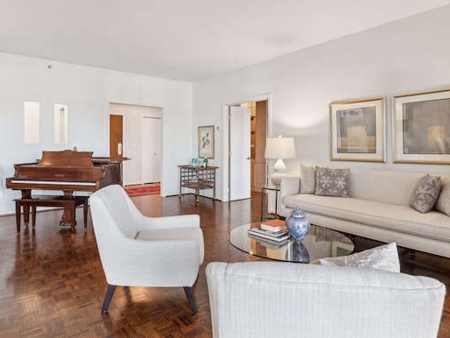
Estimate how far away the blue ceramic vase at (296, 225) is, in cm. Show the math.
Edge pixels: (297, 208), (297, 243)
Actual size ≈ 25.9 cm
Size in pixels = 243 - 208 = 35 px
Focal length ≈ 290 px
Depth = focal length · actual size / size in pixels = 290 · 25.9 / 35 = 214.6 cm
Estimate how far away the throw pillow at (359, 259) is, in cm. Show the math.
Edge pixels: (311, 262), (400, 271)
Actual size ≈ 34.4 cm
Size in pixels = √((400 - 311)² + (271 - 262)²) = 89 px
Depth = focal length · actual size / size in pixels = 290 · 34.4 / 89 = 112.1 cm
